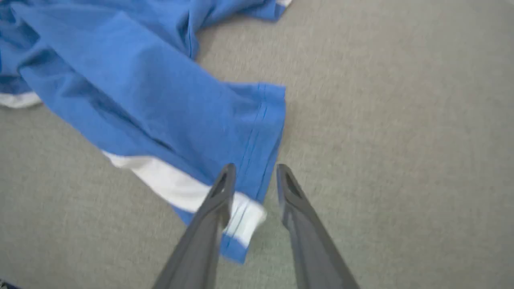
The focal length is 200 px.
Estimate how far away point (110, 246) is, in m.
0.132
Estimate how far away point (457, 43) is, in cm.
21.5
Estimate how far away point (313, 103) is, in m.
0.169
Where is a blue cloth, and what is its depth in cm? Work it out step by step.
Location: (98, 53)
Edges: (43, 100), (284, 100)
Size in the image = 284 - 43 = 241 px
Real size ≈ 17.9 cm
Distance from the camera = focal length × real size / size in the image = 200 × 17.9 / 241 = 14.9 cm
